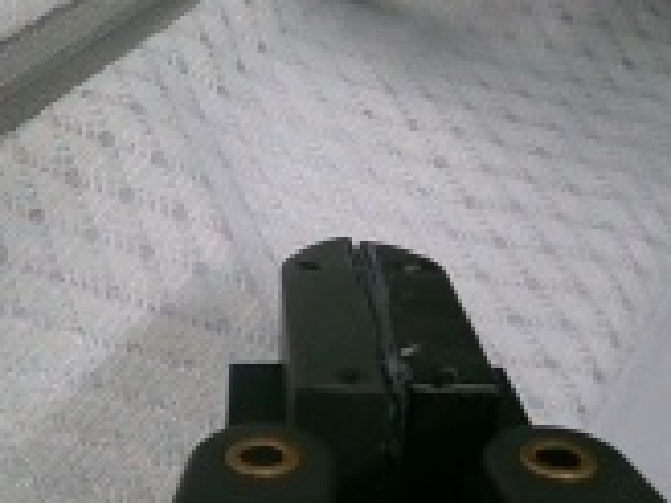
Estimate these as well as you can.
<question>How distant is the surface at [96, 128] from the surface at [623, 345]?
A. 0.081 m B. 0.259 m C. 0.176 m D. 0.120 m</question>
<answer>A.</answer>
<question>What's the straight distance from the surface at [533, 439] over to the surface at [448, 194]?
A. 0.025 m B. 0.113 m C. 0.041 m D. 0.068 m</question>
<answer>D.</answer>
<question>What's the distance to the surface at [96, 128] from the camera position?
A. 0.124 m B. 0.221 m</question>
<answer>A.</answer>
<question>Estimate the camera's range to the surface at [623, 345].
A. 0.131 m B. 0.195 m</question>
<answer>A.</answer>
<question>How far is the surface at [533, 329] from where the picture was taken?
A. 0.075 m B. 0.127 m C. 0.215 m</question>
<answer>B.</answer>
<question>Tell me how far into the scene the surface at [448, 194] sits, measured from the camera.
A. 0.249 m B. 0.137 m</question>
<answer>B.</answer>
